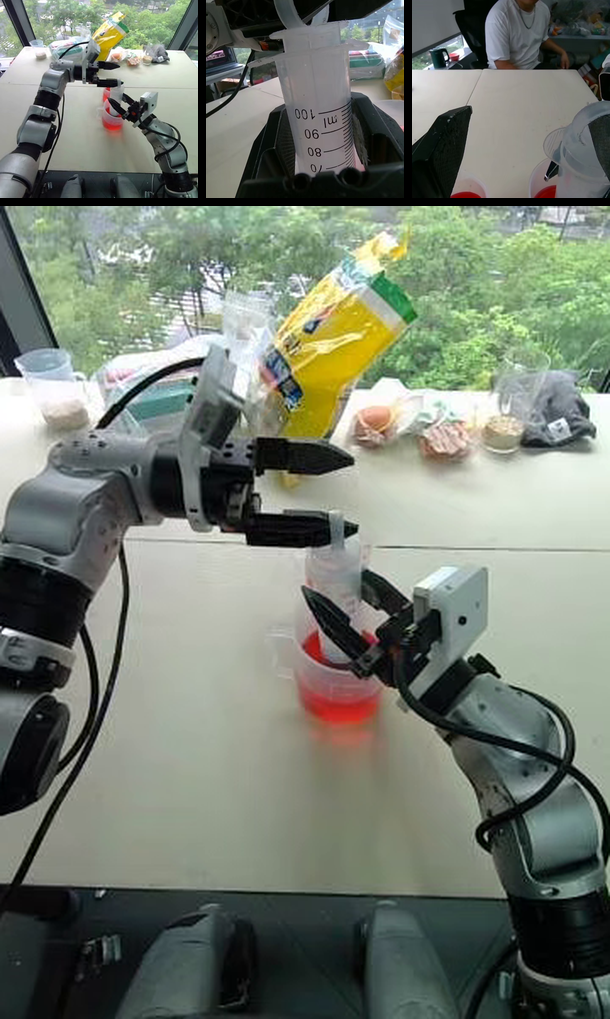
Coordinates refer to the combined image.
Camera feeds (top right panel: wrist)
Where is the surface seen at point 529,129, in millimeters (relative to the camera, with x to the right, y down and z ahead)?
(41, 68, 364)

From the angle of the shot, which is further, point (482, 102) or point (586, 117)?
point (482, 102)

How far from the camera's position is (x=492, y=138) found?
1.110ft

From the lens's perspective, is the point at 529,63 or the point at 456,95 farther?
the point at 529,63

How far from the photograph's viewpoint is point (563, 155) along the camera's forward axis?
0.108m

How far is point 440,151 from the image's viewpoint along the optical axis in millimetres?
63

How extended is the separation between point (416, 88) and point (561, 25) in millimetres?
1240

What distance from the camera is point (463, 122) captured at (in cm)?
8.9

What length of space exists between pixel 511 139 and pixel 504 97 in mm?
169

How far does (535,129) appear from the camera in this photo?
1.195ft

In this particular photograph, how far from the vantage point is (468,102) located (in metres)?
0.458

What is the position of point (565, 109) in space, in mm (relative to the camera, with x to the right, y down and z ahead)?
(144, 27, 428)

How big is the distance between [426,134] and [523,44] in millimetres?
933

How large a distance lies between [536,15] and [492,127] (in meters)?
0.812

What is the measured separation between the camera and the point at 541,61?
1.179 meters

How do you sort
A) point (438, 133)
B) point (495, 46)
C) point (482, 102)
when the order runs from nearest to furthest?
point (438, 133)
point (482, 102)
point (495, 46)

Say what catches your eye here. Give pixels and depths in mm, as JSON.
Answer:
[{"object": "plunger", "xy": [577, 136], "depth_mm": 106}]

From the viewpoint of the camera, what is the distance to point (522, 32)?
90.7 cm
